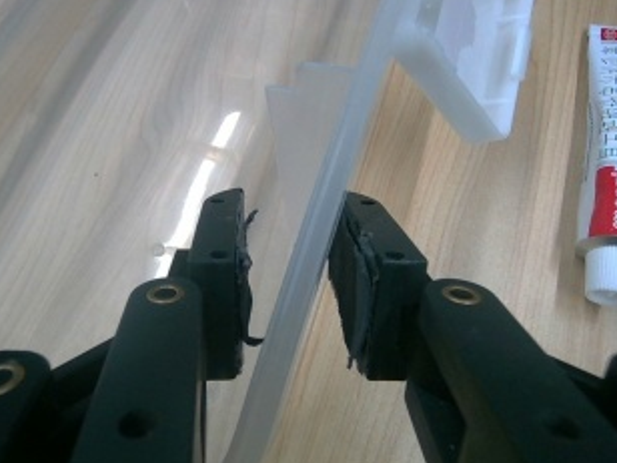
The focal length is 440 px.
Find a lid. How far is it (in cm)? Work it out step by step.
Position in the image: (613, 261)
Edges: (613, 247), (613, 305)
Size in pixels = 305 - 247 = 58 px
True size ≈ 2.0 cm
Depth = focal length × true size / size in pixels = 440 × 2.0 / 58 = 15.2 cm
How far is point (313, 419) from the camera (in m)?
0.150
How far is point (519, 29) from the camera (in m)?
0.136
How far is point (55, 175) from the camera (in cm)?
20.6
